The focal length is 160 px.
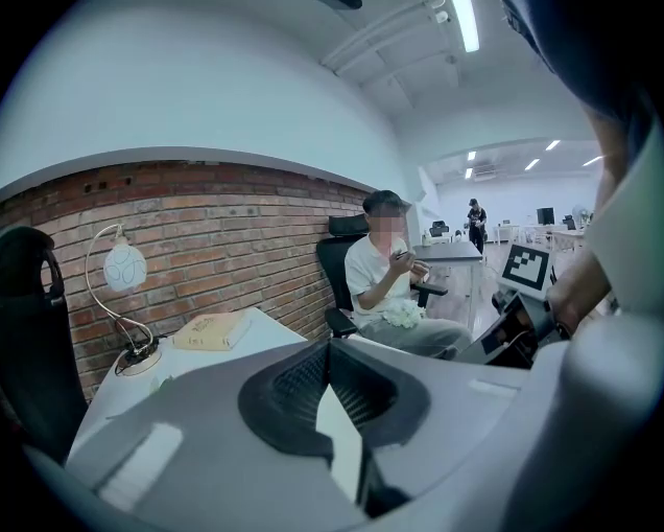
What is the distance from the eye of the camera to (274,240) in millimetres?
792

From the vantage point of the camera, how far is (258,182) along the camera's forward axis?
71.6cm

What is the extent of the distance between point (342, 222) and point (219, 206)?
72.8 centimetres

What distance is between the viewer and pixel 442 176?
4859 mm

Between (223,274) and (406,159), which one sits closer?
(223,274)

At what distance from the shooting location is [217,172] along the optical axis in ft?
1.849

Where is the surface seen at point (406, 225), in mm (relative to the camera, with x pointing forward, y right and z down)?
(2584, 1319, -716)

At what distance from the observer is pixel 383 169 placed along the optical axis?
1.621 metres

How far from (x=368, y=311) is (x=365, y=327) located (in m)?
0.102

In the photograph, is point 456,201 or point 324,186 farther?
point 456,201

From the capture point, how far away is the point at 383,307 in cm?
77.9

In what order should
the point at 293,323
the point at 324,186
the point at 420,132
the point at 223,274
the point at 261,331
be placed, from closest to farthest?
the point at 261,331, the point at 223,274, the point at 293,323, the point at 324,186, the point at 420,132

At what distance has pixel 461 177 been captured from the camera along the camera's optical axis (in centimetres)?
454.5

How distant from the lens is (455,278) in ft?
9.489

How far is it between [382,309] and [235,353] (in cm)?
66.8

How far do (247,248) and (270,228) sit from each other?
16.4cm

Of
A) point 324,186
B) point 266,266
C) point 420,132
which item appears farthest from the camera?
point 420,132

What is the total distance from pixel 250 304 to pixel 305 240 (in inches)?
18.88

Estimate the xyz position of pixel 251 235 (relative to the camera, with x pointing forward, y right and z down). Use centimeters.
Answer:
(70.0, -38.8, -14.5)

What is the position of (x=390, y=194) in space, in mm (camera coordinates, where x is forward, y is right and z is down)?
(711, 291, -350)

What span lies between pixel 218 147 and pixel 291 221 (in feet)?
1.694

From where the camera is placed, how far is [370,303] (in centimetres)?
78.1
